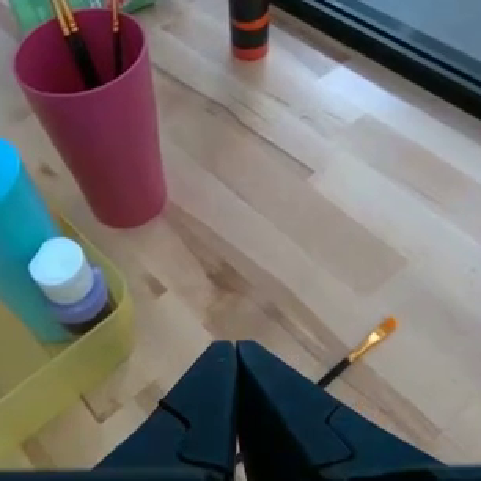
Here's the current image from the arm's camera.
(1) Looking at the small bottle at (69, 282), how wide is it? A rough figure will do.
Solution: 1 inch
